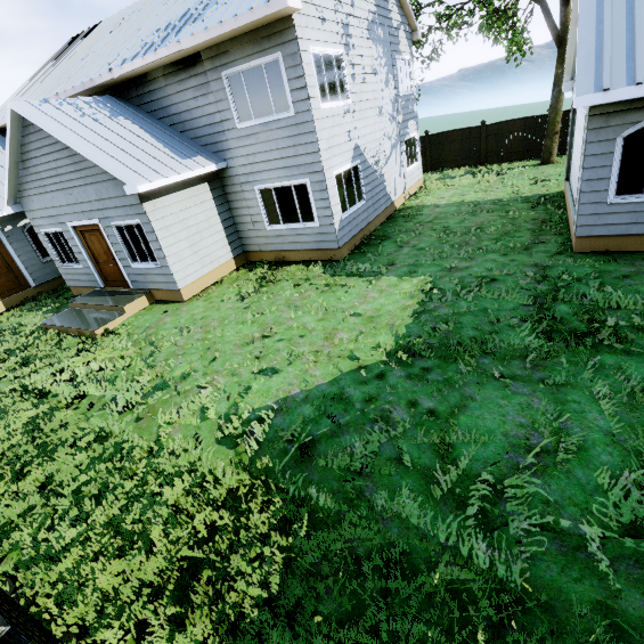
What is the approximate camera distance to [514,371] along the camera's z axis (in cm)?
551

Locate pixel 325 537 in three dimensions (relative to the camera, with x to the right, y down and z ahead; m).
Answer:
(0.05, 2.37, 4.09)

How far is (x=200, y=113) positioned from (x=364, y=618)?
1226 cm

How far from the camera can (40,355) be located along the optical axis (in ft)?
33.5

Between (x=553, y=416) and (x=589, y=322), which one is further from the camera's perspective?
(x=589, y=322)

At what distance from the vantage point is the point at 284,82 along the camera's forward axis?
922 centimetres

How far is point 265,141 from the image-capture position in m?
10.3

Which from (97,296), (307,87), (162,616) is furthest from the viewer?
(97,296)

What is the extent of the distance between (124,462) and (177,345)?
122 inches

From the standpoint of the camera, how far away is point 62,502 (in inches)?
216

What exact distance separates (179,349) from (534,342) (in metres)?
7.29

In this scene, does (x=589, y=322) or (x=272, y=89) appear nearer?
(x=589, y=322)

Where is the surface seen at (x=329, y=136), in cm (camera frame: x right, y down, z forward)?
(25, -521, 1009)

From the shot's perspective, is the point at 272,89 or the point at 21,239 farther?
the point at 21,239

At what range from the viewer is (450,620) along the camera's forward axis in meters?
3.33

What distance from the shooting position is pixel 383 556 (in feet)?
12.5

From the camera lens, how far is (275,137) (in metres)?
10.1

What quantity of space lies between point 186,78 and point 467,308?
10078 millimetres

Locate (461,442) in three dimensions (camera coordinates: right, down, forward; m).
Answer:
(1.81, 1.56, 4.67)

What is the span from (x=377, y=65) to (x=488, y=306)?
33.9 feet

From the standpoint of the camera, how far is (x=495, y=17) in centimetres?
1159

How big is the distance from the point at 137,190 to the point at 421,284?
7.26 m

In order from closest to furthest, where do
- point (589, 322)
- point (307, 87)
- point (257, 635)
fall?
point (257, 635), point (589, 322), point (307, 87)
